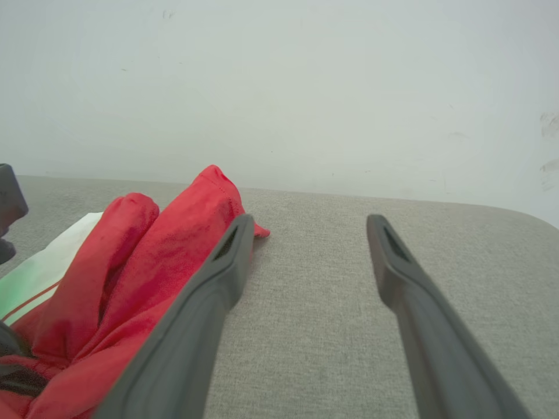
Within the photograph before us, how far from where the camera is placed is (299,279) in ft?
0.880

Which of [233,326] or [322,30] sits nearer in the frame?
[233,326]

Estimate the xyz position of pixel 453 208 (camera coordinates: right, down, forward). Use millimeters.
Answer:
(264, -1, 407)

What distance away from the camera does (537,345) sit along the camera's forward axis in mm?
205

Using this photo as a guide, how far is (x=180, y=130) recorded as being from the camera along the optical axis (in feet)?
1.998

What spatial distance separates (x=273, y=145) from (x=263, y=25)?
8.39 inches

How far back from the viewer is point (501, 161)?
52.5cm

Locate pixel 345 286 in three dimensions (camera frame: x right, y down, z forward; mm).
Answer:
(62, 71, 261)

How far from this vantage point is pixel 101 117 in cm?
62.6

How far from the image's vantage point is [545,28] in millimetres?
412

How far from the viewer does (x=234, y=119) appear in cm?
57.8

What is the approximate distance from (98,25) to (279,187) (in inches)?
17.87

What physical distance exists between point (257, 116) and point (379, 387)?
0.501 meters

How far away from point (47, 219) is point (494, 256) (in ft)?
1.758

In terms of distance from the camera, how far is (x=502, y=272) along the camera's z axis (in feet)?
0.908

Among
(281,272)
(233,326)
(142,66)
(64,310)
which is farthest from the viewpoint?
(142,66)

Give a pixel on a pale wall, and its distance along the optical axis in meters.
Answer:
(307,88), 0.527 meters

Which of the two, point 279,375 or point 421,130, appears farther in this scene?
point 421,130
